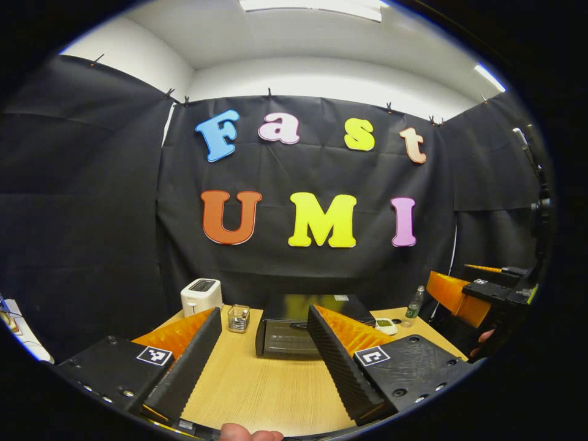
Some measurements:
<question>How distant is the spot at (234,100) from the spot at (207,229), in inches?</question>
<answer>34.0 in</answer>
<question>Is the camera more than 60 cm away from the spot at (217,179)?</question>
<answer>Yes</answer>
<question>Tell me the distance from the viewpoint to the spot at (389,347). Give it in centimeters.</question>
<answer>6.8 cm</answer>
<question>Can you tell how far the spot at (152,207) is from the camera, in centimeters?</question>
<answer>76.4 cm</answer>
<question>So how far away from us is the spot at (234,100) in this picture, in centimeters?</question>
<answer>91.0 cm</answer>
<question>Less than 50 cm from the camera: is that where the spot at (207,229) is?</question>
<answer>No</answer>
